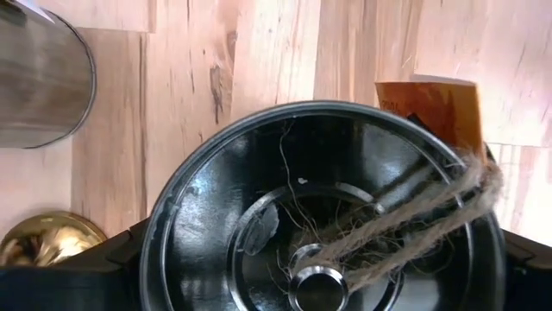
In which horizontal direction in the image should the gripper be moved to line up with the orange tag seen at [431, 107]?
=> right
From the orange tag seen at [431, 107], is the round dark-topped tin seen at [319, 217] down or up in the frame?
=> down
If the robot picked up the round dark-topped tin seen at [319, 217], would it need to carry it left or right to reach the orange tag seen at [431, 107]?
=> right
